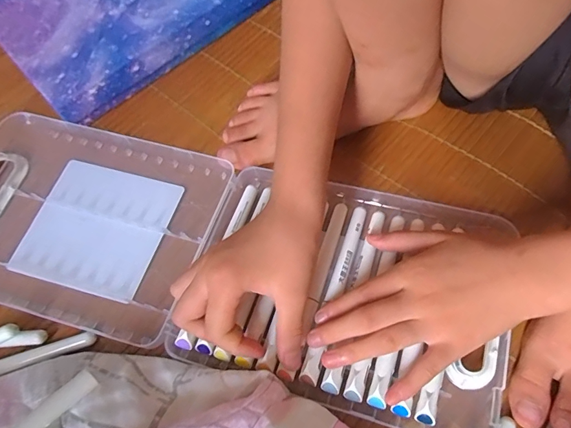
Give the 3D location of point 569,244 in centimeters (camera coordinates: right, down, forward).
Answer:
(15.3, 1.7, 19.9)

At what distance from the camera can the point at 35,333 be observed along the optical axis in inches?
11.26

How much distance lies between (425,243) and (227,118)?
21.3 cm

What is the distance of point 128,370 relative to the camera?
9.87 inches

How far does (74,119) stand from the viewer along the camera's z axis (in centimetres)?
36.7

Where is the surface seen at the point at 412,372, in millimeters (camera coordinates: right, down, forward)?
(75, 93, 217)

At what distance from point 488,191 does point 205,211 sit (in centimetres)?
22.7

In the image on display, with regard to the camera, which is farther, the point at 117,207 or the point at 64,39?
the point at 64,39

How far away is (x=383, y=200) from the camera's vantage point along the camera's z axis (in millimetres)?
308

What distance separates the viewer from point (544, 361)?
22.4cm

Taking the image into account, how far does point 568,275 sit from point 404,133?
0.617 ft

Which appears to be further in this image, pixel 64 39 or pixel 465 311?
pixel 64 39

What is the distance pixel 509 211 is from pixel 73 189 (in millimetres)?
355

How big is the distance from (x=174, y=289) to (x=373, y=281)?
0.416 feet

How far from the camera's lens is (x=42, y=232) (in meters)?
0.334

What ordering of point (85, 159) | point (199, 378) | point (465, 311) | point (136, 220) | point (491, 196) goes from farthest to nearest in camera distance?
point (85, 159) > point (136, 220) > point (491, 196) > point (199, 378) > point (465, 311)

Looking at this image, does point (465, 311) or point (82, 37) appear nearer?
point (465, 311)

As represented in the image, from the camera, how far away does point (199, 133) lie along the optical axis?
0.366m

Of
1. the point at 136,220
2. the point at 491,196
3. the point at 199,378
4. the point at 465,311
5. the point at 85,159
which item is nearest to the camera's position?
the point at 465,311

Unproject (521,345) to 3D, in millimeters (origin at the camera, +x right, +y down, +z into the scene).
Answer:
(155, 87, 239)

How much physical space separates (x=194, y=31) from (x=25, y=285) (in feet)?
0.849

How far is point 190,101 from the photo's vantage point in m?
0.385

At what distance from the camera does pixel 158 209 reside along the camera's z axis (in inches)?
13.02
